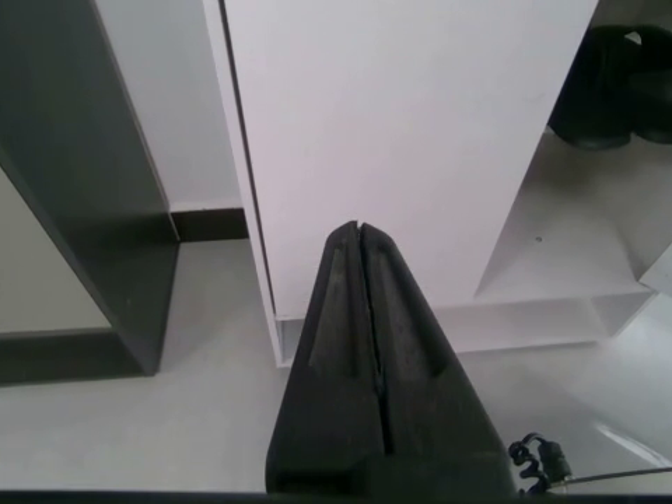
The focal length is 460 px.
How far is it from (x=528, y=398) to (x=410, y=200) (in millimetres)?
384

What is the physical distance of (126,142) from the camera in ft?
1.978

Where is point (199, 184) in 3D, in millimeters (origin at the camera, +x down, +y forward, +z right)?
(-111, 741, -225)

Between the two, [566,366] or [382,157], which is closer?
[382,157]

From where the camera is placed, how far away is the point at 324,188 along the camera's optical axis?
16.26 inches

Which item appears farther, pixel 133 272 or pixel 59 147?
pixel 133 272

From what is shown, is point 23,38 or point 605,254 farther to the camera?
point 605,254

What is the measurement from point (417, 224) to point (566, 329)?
361 mm

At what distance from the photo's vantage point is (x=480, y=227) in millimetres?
473

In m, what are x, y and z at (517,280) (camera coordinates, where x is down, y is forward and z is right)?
(0.037, 0.590, 0.232)

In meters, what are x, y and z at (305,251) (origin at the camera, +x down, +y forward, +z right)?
(0.000, 0.473, -0.032)

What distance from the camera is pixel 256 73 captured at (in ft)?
1.072

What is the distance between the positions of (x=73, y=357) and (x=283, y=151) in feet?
1.588

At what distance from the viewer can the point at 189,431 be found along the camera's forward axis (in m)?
0.602

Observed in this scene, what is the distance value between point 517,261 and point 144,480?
557 mm

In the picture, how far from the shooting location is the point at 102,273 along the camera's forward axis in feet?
1.671

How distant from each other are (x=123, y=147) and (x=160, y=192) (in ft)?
0.449

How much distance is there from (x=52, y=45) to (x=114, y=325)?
0.310m

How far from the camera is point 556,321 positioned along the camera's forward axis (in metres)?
0.680

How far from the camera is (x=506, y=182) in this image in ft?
1.411

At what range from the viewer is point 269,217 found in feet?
1.419
